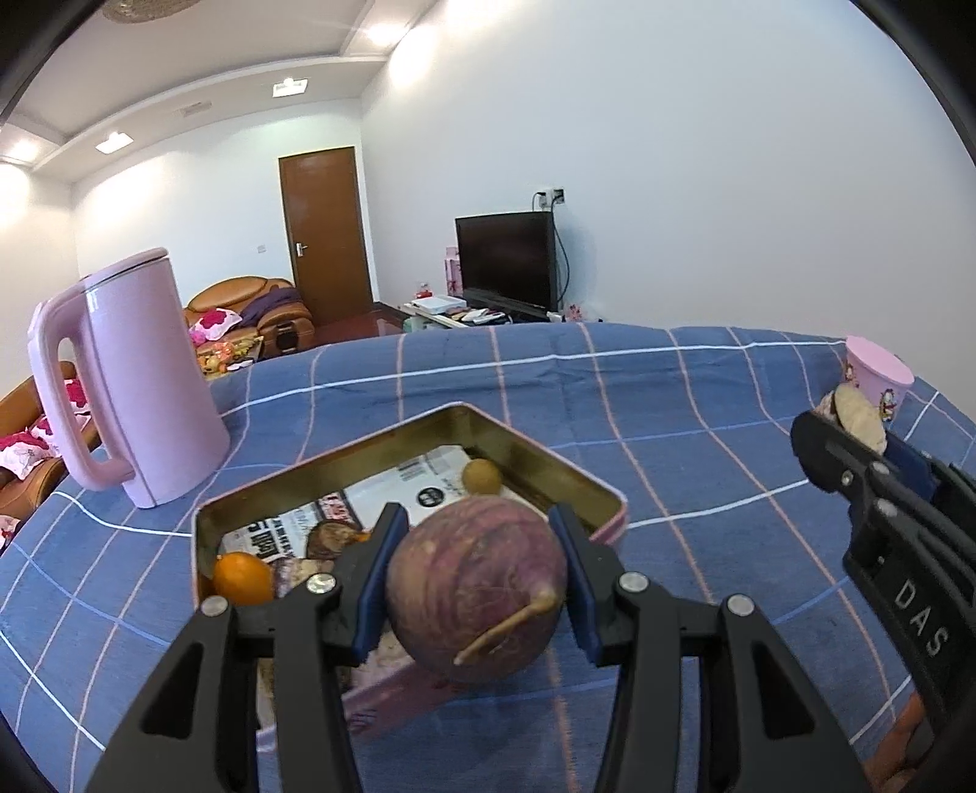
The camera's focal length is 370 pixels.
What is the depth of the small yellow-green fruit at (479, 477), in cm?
24.1
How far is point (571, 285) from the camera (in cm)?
156.5
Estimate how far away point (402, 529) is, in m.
0.10
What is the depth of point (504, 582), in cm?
7.2
